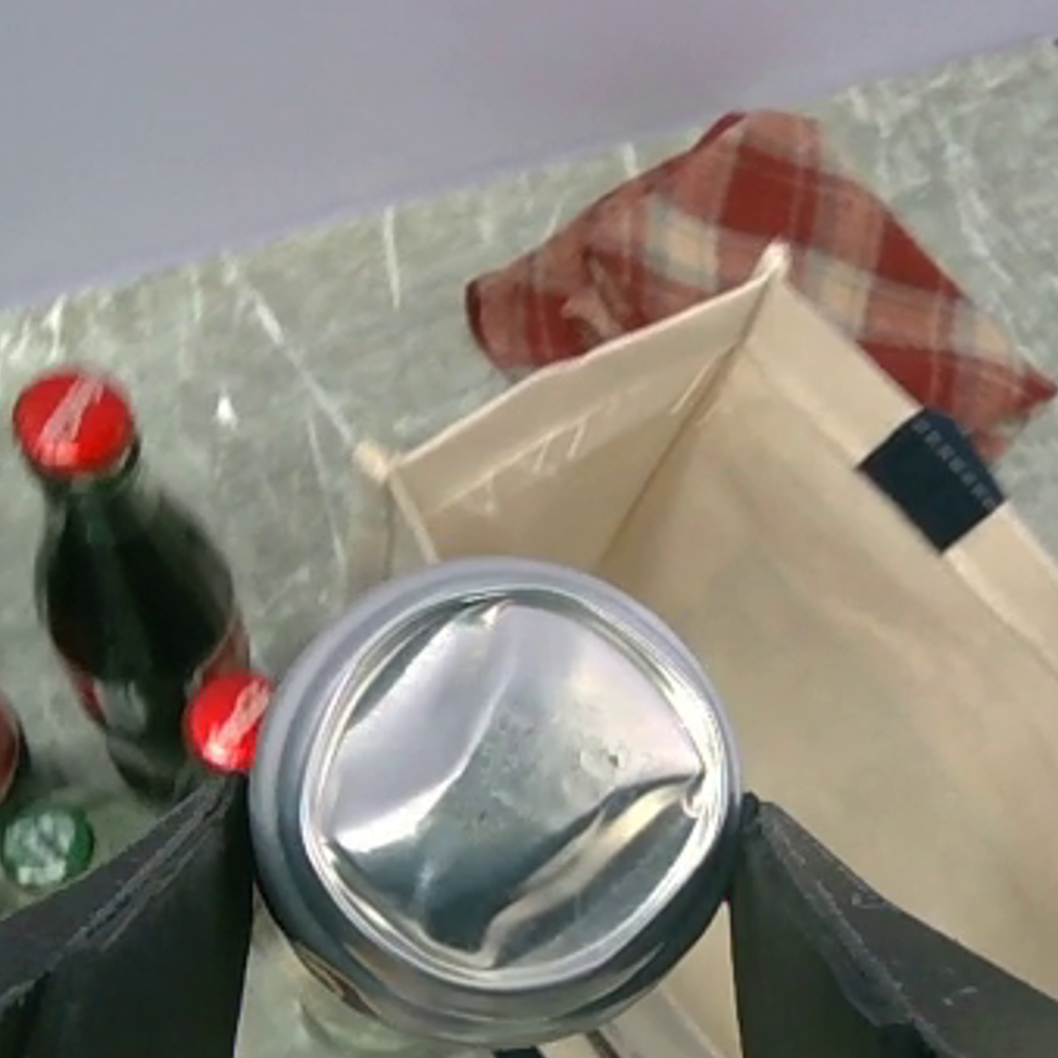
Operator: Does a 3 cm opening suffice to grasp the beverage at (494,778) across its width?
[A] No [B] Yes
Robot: A
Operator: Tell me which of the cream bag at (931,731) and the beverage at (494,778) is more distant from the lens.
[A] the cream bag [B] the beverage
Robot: A
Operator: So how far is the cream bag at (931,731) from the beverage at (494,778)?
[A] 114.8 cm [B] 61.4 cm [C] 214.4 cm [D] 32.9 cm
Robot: D
